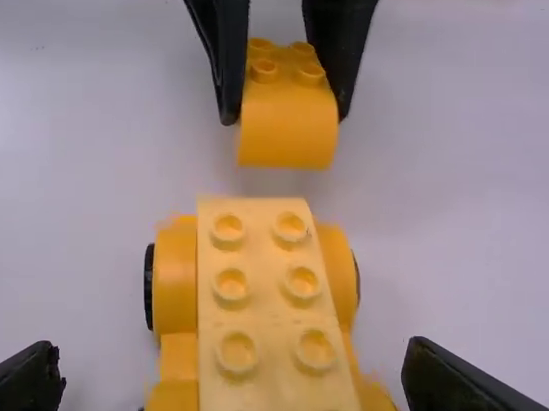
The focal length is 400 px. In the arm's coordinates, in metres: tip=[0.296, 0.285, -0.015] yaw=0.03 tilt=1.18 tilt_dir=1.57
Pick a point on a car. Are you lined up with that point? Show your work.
Car: at (253, 273)
Spot straight below the gripper: (231, 362)
Error right in the image ≈ 0.005 m
Error up in the image ≈ 0.017 m
Image right, in the arm's axes = (cos(yaw), sin(yaw)) = (cos(0.03), sin(0.03)) = (1.000, 0.030)
Image up, in the arm's axes = (-sin(yaw), cos(yaw)) = (-0.030, 1.000)
Move = error right · image right + error up · image up = 0.005 · (1.000, 0.030) + 0.017 · (-0.030, 1.000) = (0.004, 0.017) m
Goal = tip + move = (0.296, 0.285) + (0.004, 0.017) = (0.300, 0.302) m
Distance to move = √(0.004² + 0.017²) = 0.017 m
Lined up (within 0.02 m)? 0.017 < 0.02, so yes
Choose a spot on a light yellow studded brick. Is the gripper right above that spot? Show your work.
Light yellow studded brick: at (261, 313)
Spot straight below the gripper: (231, 362)
Error right in the image ≈ 0.005 m
Error up in the image ≈ 0.006 m
Image right, in the arm's axes = (cos(yaw), sin(yaw)) = (cos(0.03), sin(0.03)) = (1.000, 0.030)
Image up, in the arm's axes = (-sin(yaw), cos(yaw)) = (-0.030, 1.000)
Move = error right · image right + error up · image up = 0.005 · (1.000, 0.030) + 0.006 · (-0.030, 1.000) = (0.005, 0.006) m
Goal = tip + move = (0.296, 0.285) + (0.005, 0.006) = (0.301, 0.291) m
Distance to move = √(0.005² + 0.006²) = 0.008 m
Lined up (within 0.02 m)? 0.008 < 0.02, so yes
